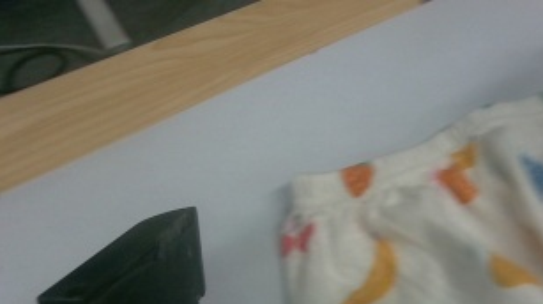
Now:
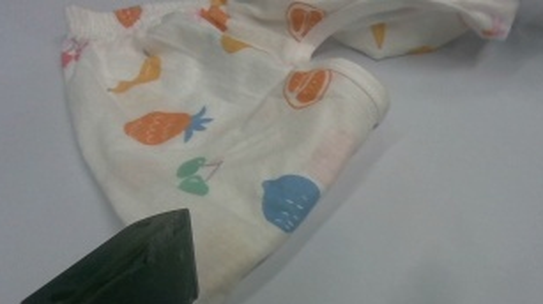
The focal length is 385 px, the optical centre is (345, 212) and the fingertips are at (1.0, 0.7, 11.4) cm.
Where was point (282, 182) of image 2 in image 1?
out of view
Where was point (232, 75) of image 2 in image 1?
out of view
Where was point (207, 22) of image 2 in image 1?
[449, 194]
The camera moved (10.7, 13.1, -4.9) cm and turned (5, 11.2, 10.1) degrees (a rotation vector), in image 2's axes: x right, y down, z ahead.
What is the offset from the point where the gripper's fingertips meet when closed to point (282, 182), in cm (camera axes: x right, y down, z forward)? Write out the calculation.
Same point in image 1: out of view, so can't triangulate
Estimated depth ≈ 17.5 cm
Right of the camera = (x - centre x) * depth / focal length = (282 - 345) * 17.5 / 385 = -2.9 cm
Down from the camera = (y - centre y) * depth / focal length = (182 - 212) * 17.5 / 385 = -1.4 cm
Offset = (right, down, depth) - fingertips = (-2.9, -1.4, 17.5) - (1.0, 0.7, 11.4) = (-3.9, -2.1, 6.1) cm
Between the fingers? no
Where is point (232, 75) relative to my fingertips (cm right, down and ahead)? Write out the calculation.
Same point in image 1: out of view, so can't triangulate
Estimated depth ≈ 22.8 cm
Right of the camera = (x - centre x) * depth / focal length = (232 - 345) * 22.8 / 385 = -6.7 cm
Down from the camera = (y - centre y) * depth / focal length = (75 - 212) * 22.8 / 385 = -8.1 cm
Offset = (right, down, depth) - fingertips = (-6.7, -8.1, 22.8) - (1.0, 0.7, 11.4) = (-7.7, -8.8, 11.4) cm
Between the fingers? no
